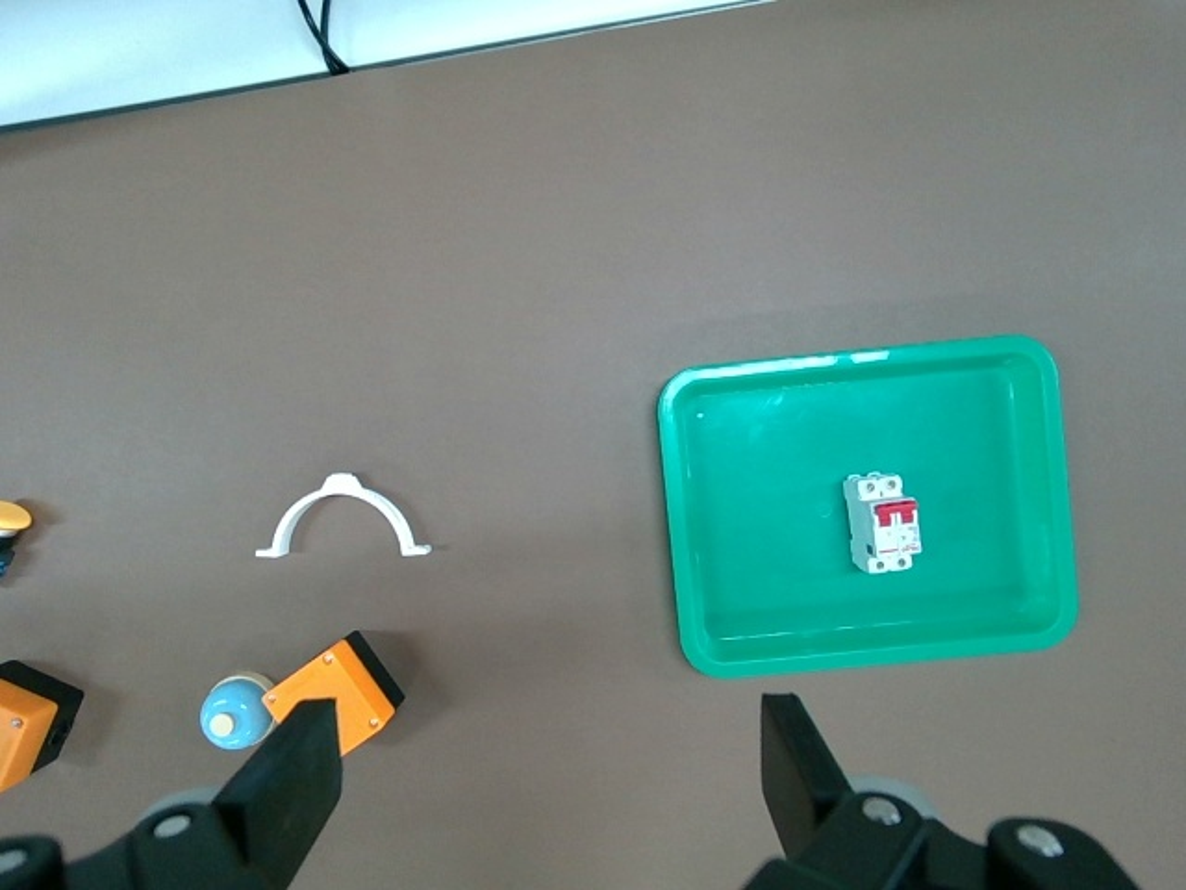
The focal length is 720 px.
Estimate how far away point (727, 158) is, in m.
0.620
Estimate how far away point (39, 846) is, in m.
0.099
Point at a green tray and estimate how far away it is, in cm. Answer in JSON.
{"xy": [764, 440], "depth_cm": 62.6}
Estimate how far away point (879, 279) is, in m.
0.618
